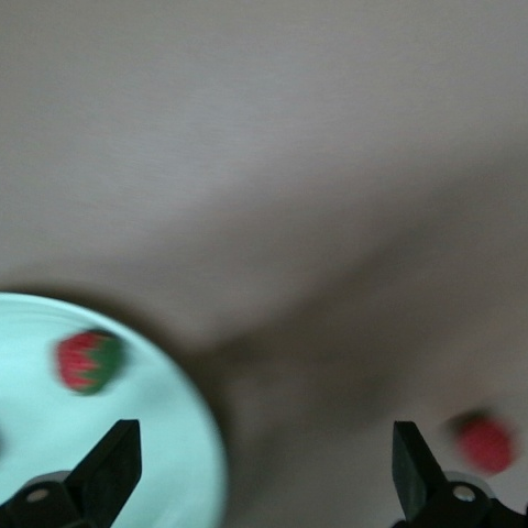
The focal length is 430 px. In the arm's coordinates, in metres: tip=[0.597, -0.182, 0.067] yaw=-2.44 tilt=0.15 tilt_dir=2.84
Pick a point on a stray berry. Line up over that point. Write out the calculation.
Stray berry: pixel (486, 443)
Where the gripper would land: (265, 354)
Gap right in the image ~ 0.125 m
Gap up in the image ~ -0.057 m
Image right, in the arm's axes = (cos(yaw), sin(yaw)) = (cos(-2.44), sin(-2.44)) = (-0.764, -0.645)
Image up, in the arm's axes = (-sin(yaw), cos(yaw)) = (0.645, -0.764)
Move = gap right * image right + gap up * image up = 0.125 * (-0.764, -0.645) + (-0.057) * (0.645, -0.764) = (-0.132, -0.037) m
Goal = tip + move = (0.597, -0.182) + (-0.132, -0.037) = (0.465, -0.219) m
Length of the move = sqrt((-0.132)**2 + (-0.037)**2) = 0.137 m
Lined up already (within 0.02 m)? 0.137 >= 0.02, so no
